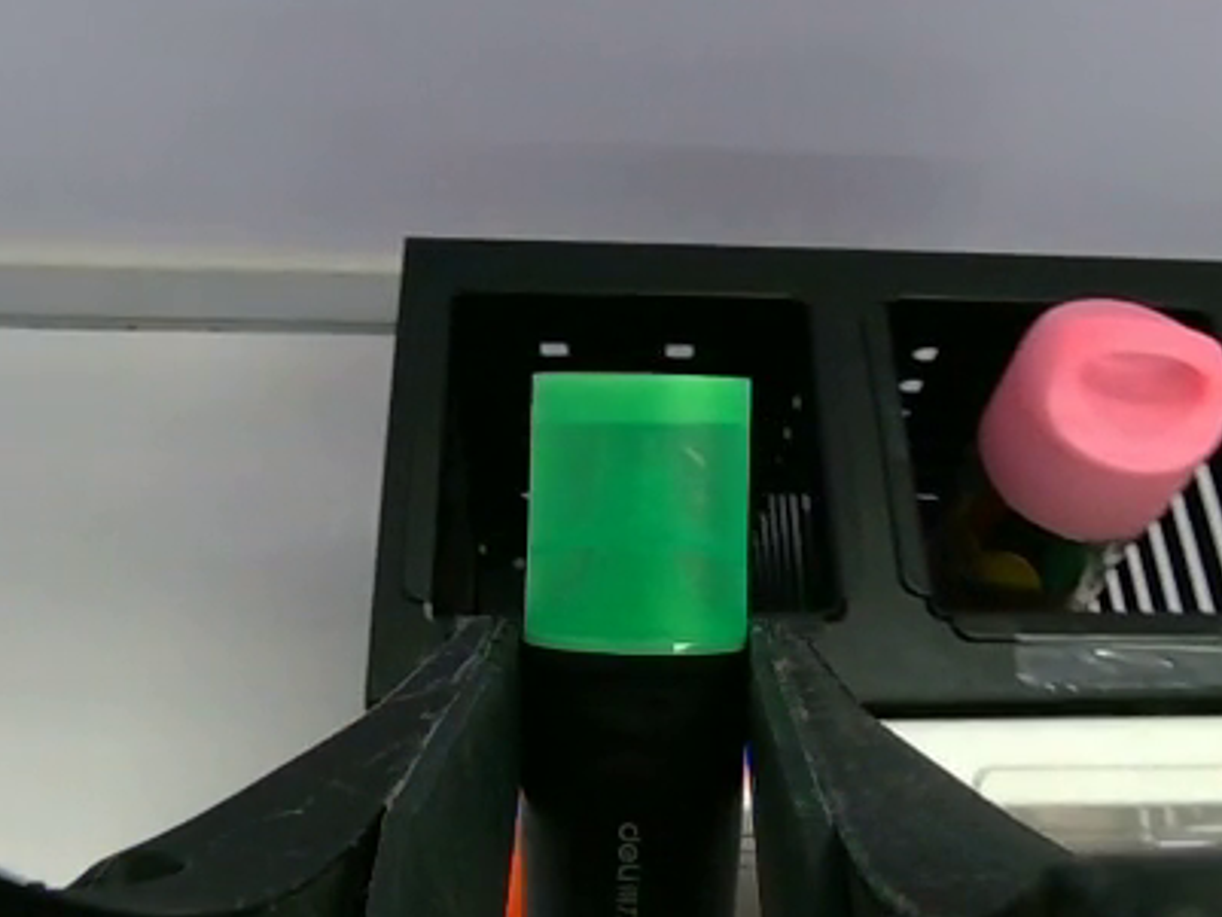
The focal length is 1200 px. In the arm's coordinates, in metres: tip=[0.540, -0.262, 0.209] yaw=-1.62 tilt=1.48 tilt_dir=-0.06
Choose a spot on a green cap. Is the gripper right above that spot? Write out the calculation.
Green cap: at (638, 559)
Going straight down, the gripper lands at: (635, 643)
Offset right in the picture ≈ -0.002 m
Offset up in the picture ≈ -0.003 m
Picture right, in the arm's axes = (cos(yaw), sin(yaw)) = (cos(-1.62), sin(-1.62)) = (-0.049, -0.999)
Picture up, in the arm's axes = (-sin(yaw), cos(yaw)) = (0.999, -0.049)
Move = offset right × picture right + offset up × picture up = -0.002 × (-0.049, -0.999) + (-0.003) × (0.999, -0.049) = (-0.003, 0.002) m
Goal = tip + move = (0.540, -0.262) + (-0.003, 0.002) = (0.537, -0.260) m
Distance to move = √((-0.003)² + 0.002²) = 0.004 m
Lined up (within 0.02 m)? 0.004 < 0.02, so yes
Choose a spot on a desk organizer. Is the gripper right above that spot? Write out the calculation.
Desk organizer: at (851, 482)
Going straight down, the gripper lands at: (635, 643)
Offset right in the picture ≈ 0.045 m
Offset up in the picture ≈ 0.065 m
Picture right, in the arm's axes = (cos(yaw), sin(yaw)) = (cos(-1.62), sin(-1.62)) = (-0.049, -0.999)
Picture up, in the arm's axes = (-sin(yaw), cos(yaw)) = (0.999, -0.049)
Move = offset right × picture right + offset up × picture up = 0.045 × (-0.049, -0.999) + 0.065 × (0.999, -0.049) = (0.063, -0.048) m
Goal = tip + move = (0.540, -0.262) + (0.063, -0.048) = (0.603, -0.310) m
Distance to move = √(0.063² + (-0.048)²) = 0.079 m
Lined up (within 0.02 m)? 0.079 ≥ 0.02, so no
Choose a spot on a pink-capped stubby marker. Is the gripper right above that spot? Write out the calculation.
Pink-capped stubby marker: at (1101, 421)
Going straight down, the gripper lands at: (635, 643)
Offset right in the picture ≈ 0.089 m
Offset up in the picture ≈ 0.068 m
Picture right, in the arm's axes = (cos(yaw), sin(yaw)) = (cos(-1.62), sin(-1.62)) = (-0.049, -0.999)
Picture up, in the arm's axes = (-sin(yaw), cos(yaw)) = (0.999, -0.049)
Move = offset right × picture right + offset up × picture up = 0.089 × (-0.049, -0.999) + 0.068 × (0.999, -0.049) = (0.064, -0.092) m
Goal = tip + move = (0.540, -0.262) + (0.064, -0.092) = (0.604, -0.354) m
Distance to move = √(0.064² + (-0.092)²) = 0.112 m
Lined up (within 0.02 m)? 0.112 ≥ 0.02, so no
